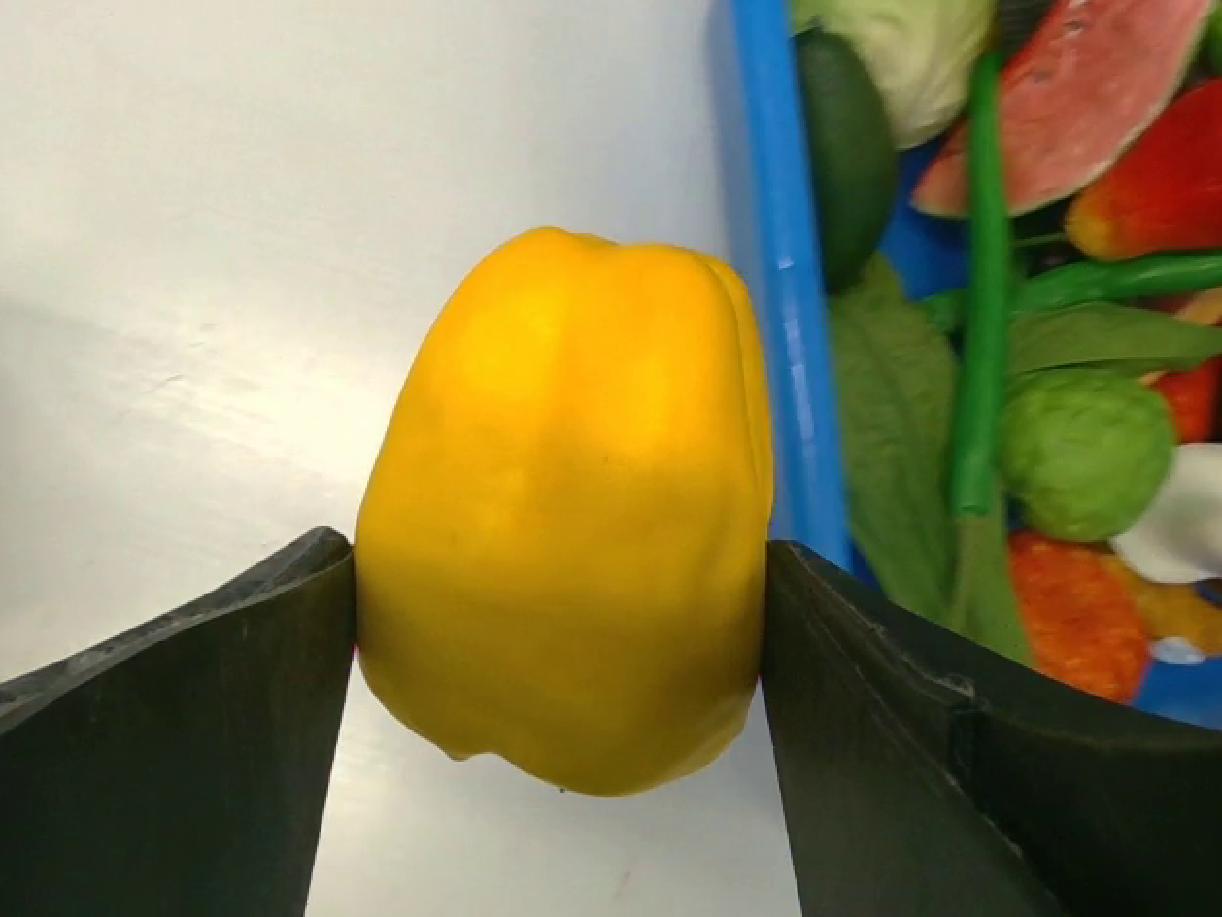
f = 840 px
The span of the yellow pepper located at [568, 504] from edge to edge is 6.1 cm.
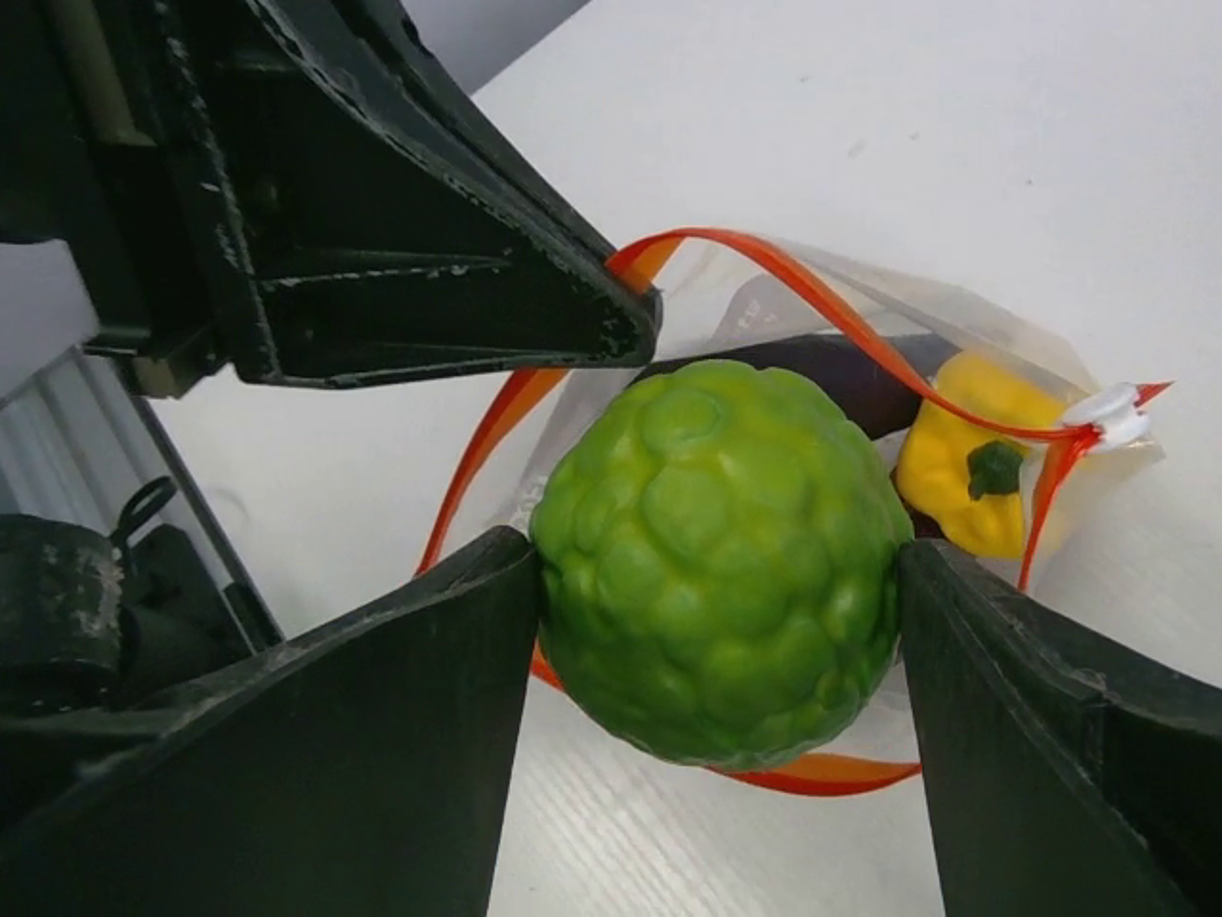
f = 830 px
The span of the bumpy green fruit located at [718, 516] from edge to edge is 6.0 cm.
